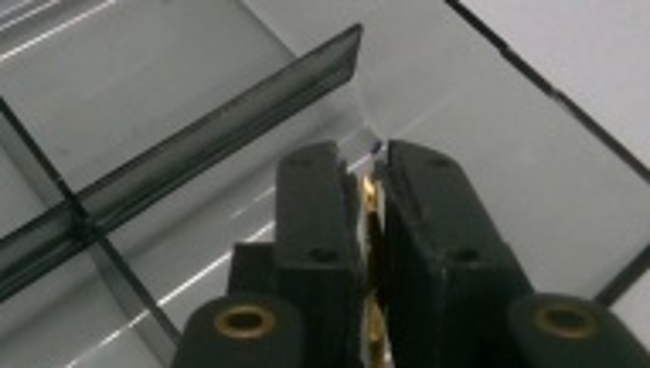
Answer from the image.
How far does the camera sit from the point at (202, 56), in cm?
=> approximately 15.7 cm
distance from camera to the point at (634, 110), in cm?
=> approximately 16.9 cm
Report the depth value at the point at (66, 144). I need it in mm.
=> approximately 142 mm
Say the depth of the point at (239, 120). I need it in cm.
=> approximately 12.9 cm
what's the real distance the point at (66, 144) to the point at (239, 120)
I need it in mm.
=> approximately 38 mm
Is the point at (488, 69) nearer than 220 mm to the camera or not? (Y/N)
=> Y
